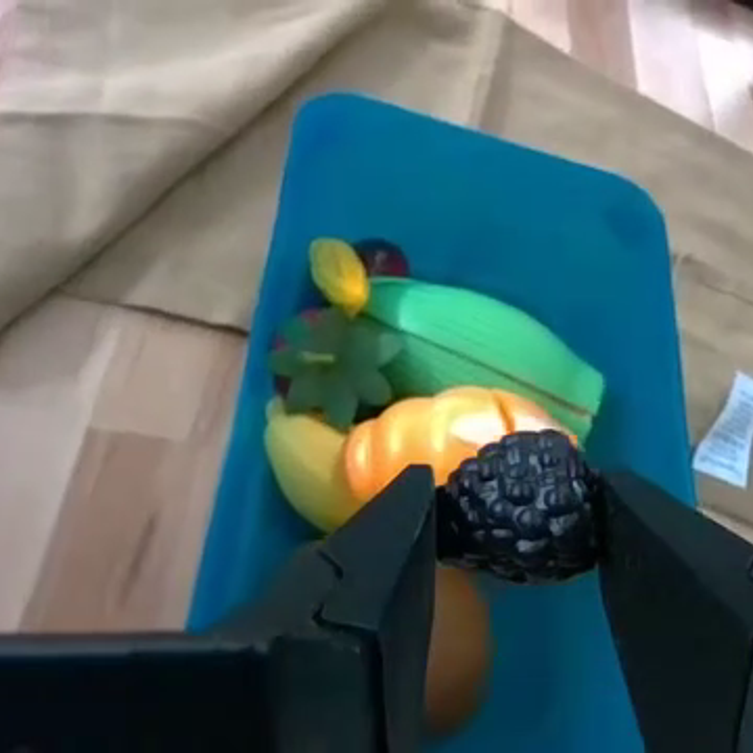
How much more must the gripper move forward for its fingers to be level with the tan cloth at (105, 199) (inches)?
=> around 5.4in
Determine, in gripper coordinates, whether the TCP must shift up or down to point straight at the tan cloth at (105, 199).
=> up
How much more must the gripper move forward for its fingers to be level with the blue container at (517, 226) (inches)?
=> around 6.0in
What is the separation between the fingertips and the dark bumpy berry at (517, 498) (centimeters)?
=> around 0.9cm
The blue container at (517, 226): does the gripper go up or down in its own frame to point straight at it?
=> up
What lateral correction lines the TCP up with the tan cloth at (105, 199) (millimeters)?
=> left by 131mm
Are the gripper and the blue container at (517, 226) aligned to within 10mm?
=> no
